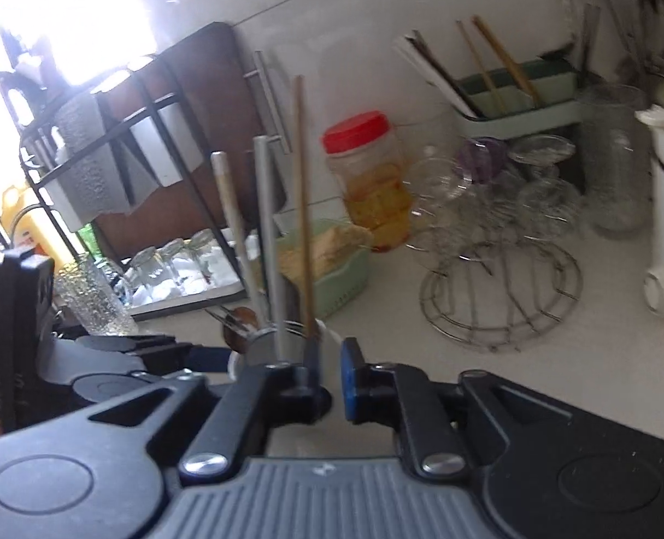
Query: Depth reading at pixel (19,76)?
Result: Approximately 39.6 centimetres.
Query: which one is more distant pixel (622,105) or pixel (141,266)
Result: Looks like pixel (141,266).
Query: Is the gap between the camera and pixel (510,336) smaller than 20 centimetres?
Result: No.
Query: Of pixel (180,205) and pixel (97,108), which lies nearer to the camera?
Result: Pixel (97,108) is in front.
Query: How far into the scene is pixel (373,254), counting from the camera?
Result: Looks like 52.4 centimetres.
